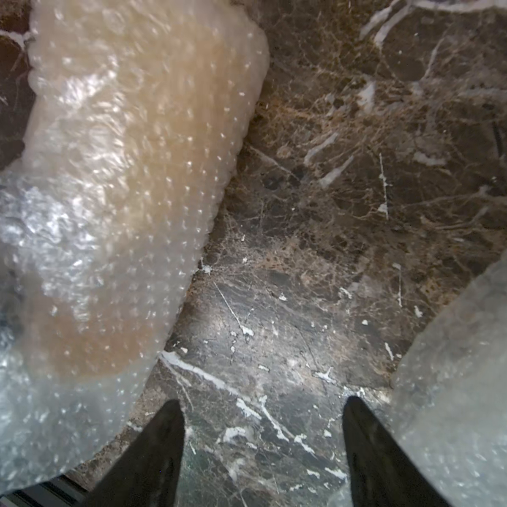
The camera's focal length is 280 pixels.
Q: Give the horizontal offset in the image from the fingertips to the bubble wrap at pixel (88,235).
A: 7.2 centimeters left
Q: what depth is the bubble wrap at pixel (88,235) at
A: approx. 11.7 centimeters
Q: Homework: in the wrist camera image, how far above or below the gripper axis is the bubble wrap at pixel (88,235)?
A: 4.1 centimeters up
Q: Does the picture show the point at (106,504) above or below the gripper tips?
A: below
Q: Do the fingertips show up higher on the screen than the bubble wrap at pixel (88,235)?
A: no
